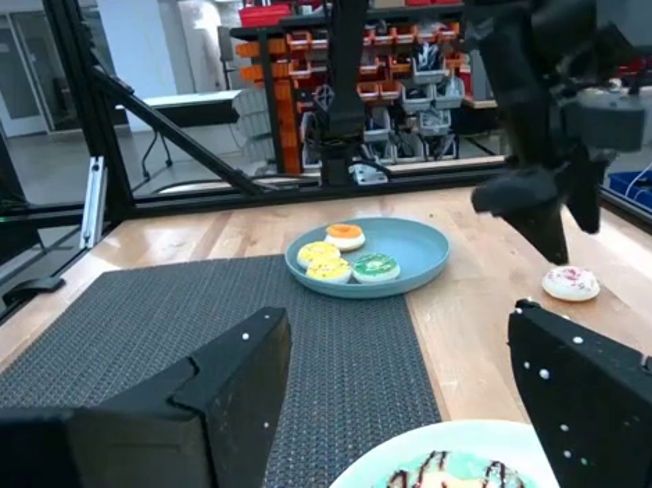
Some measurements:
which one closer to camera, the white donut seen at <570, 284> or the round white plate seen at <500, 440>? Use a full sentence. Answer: Between the white donut seen at <570, 284> and the round white plate seen at <500, 440>, the one closer to the camera is the round white plate.
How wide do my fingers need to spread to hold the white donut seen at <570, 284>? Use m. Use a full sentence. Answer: To fit around the white donut seen at <570, 284>, the fingers should spread 0.047 m.
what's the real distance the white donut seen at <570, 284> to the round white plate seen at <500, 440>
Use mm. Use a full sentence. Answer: The distance from the white donut seen at <570, 284> to the round white plate seen at <500, 440> is 207 mm.
